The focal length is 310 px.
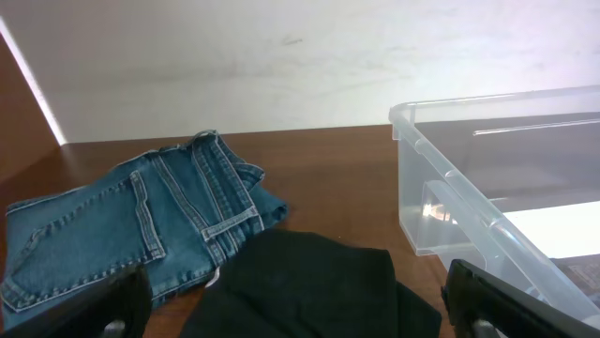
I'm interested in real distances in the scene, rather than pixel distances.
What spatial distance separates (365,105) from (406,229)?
1.066 ft

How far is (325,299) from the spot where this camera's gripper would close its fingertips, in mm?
161

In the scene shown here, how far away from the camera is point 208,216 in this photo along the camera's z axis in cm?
33.4

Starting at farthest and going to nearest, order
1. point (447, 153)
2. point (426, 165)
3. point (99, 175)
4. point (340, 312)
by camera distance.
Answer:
point (99, 175) > point (447, 153) > point (426, 165) > point (340, 312)

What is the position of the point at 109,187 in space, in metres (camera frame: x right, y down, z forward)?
(-0.241, 0.022, 0.379)

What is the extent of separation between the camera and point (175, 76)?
58.1cm

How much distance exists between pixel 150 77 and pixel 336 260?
0.516 metres

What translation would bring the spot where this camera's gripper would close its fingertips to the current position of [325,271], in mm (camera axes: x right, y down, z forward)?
(22, 55, 170)

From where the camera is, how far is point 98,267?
0.291 m

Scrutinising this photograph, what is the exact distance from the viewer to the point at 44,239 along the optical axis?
0.326m

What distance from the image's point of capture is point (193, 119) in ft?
2.055

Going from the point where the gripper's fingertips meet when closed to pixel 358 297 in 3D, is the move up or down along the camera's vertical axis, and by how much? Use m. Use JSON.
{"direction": "down", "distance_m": 0.068}

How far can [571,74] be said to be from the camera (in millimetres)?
564

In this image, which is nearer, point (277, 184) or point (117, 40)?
point (277, 184)

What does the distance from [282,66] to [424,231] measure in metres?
0.397

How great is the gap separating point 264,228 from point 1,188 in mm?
498

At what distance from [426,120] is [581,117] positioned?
18.7 centimetres

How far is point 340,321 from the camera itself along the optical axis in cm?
22.2

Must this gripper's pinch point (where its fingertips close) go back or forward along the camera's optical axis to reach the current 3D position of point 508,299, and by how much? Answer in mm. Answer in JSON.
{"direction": "back", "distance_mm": 27}

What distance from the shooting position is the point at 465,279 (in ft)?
0.277

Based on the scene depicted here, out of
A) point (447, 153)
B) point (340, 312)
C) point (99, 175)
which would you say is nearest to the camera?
point (340, 312)

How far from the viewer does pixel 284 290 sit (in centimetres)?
24.7

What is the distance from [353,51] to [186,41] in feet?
1.000

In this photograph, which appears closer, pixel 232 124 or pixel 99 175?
pixel 99 175

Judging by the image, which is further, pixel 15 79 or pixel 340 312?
pixel 15 79

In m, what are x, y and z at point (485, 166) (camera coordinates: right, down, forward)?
(0.217, -0.004, 0.357)

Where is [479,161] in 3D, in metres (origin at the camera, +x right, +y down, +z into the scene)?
(0.208, -0.009, 0.354)
